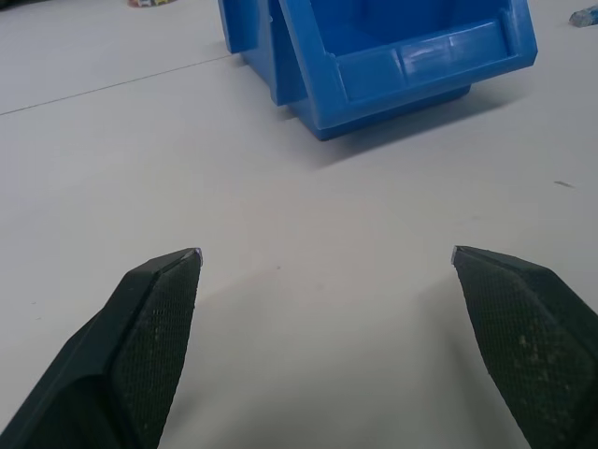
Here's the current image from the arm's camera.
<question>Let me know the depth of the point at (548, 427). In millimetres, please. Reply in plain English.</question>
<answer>The point at (548, 427) is at a depth of 64 millimetres.</answer>
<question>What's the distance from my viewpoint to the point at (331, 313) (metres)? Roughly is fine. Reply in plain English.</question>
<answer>The point at (331, 313) sits 0.12 metres from the camera.</answer>
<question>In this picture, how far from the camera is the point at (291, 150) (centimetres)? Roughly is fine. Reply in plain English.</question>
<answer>From the viewpoint of this photo, the point at (291, 150) is 20 centimetres away.</answer>
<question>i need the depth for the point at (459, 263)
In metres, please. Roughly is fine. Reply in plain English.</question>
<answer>Looking through the camera, the point at (459, 263) is about 0.10 metres away.</answer>
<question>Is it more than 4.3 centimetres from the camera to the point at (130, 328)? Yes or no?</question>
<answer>Yes.</answer>
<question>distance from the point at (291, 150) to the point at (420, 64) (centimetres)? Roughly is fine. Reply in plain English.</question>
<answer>The actual distance between the point at (291, 150) and the point at (420, 64) is close to 7 centimetres.</answer>
